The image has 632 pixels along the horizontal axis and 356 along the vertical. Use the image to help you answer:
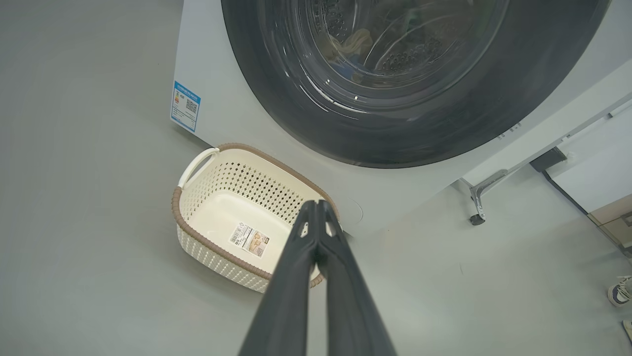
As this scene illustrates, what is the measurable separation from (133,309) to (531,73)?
0.679 metres

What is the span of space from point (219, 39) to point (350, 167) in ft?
1.156

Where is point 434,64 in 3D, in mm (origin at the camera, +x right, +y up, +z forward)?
(189, 173, 379)

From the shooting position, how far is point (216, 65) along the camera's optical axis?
467 millimetres

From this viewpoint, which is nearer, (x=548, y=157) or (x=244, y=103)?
(x=244, y=103)

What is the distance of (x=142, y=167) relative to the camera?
52.8 cm

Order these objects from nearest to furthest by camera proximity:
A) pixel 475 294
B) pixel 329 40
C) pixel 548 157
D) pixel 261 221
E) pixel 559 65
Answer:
pixel 559 65 < pixel 329 40 < pixel 261 221 < pixel 475 294 < pixel 548 157

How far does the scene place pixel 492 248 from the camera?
109.5 centimetres

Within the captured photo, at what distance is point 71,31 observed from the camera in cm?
65.4

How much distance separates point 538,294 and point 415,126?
125.2cm

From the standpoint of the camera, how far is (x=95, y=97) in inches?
22.43

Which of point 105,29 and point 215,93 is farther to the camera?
point 105,29

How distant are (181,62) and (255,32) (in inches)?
8.16

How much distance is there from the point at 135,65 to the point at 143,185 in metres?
0.441

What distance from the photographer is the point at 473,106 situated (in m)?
0.350

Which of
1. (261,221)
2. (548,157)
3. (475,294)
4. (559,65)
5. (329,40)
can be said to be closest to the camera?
(559,65)

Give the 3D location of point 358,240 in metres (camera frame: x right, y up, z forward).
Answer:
(0.125, -0.198, 0.705)

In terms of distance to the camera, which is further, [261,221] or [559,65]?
[261,221]

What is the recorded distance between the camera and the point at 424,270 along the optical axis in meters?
0.774

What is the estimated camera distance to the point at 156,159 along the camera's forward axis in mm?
553

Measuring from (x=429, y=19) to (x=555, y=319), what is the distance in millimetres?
1412

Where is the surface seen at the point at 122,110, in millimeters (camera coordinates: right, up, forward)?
(-488, 159, 589)

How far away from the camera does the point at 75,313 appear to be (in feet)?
1.112
